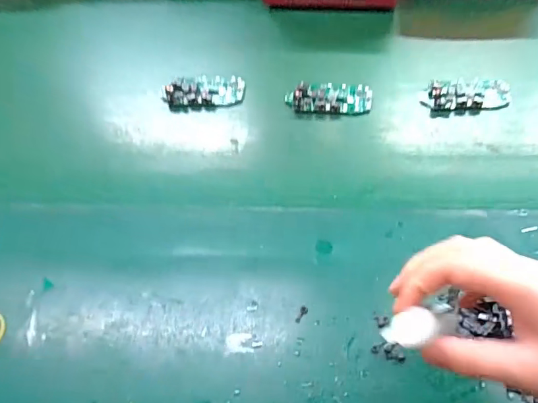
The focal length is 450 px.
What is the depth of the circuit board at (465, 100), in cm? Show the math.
Opposite edges: (420, 100), (511, 96)
True size ≈ 10.4 cm
Size in pixels = √((511 - 420)² + (100 - 96)²) = 91 px
Distance from the camera = focal length · true size / size in pixels = 450 · 10.4 / 91 = 51.4 cm
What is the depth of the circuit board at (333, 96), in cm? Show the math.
Opposite edges: (284, 98), (372, 100)
True size ≈ 10.2 cm
Size in pixels = √((372 - 284)² + (100 - 98)²) = 88 px
Distance from the camera = focal length · true size / size in pixels = 450 · 10.2 / 88 = 52.2 cm
